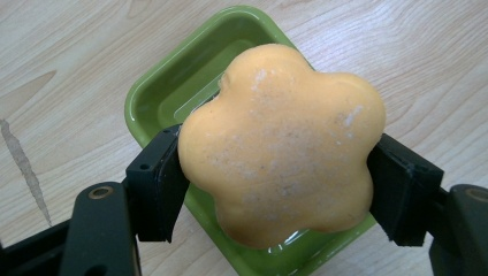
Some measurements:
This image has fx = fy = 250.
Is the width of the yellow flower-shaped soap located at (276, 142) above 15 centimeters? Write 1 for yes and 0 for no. 0
